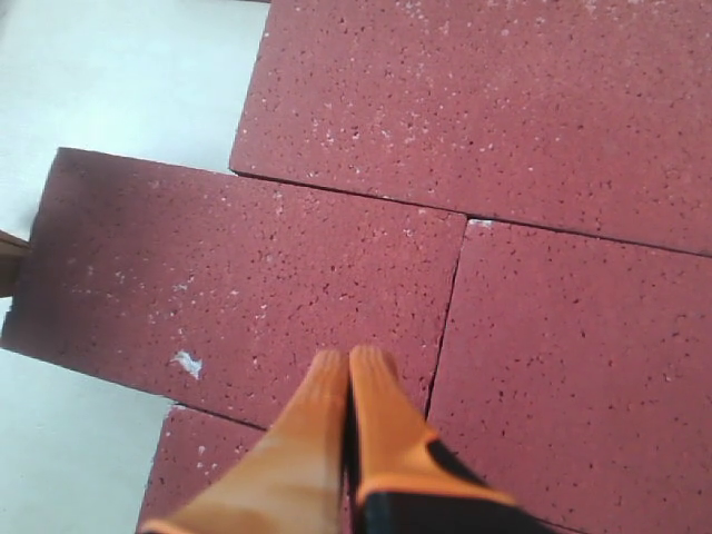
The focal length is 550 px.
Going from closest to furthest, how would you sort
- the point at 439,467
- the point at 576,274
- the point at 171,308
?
the point at 439,467
the point at 576,274
the point at 171,308

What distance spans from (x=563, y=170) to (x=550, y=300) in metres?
0.059

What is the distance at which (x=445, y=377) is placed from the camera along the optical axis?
0.246m

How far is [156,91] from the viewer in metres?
0.360

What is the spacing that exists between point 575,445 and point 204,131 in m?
0.268

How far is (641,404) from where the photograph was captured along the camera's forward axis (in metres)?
0.224

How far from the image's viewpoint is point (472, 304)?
0.813 ft

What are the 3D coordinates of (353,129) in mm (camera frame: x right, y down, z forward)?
(-1, -58, 278)

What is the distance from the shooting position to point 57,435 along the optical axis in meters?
0.341

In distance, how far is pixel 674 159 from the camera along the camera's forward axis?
0.775 ft

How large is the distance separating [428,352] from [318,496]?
189 millimetres

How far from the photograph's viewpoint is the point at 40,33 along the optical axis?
0.394 m

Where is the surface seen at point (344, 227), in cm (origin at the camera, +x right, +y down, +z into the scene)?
(-0.5, -0.8, 27.1)

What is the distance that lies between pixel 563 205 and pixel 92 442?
0.982 ft

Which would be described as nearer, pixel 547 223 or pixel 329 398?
pixel 329 398

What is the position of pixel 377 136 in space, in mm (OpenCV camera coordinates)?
(12, -53, 274)

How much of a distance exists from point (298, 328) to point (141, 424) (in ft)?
0.436

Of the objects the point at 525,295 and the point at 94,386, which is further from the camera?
the point at 94,386

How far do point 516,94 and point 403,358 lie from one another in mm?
135

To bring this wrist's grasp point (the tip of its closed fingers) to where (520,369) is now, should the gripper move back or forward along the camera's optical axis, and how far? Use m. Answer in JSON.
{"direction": "forward", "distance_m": 0.118}

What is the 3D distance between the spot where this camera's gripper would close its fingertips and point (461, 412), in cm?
13.7

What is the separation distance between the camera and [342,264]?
0.268m

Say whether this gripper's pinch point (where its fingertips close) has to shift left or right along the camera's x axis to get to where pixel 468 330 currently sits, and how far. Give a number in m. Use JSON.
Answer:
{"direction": "right", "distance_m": 0.052}

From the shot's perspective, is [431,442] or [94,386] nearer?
[431,442]

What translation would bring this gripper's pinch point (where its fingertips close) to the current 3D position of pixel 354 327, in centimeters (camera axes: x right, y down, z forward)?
(0.0, 0.8, 14.1)

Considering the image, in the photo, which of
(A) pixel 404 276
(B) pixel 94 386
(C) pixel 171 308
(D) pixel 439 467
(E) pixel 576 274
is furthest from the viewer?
(B) pixel 94 386

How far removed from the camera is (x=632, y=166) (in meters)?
0.240
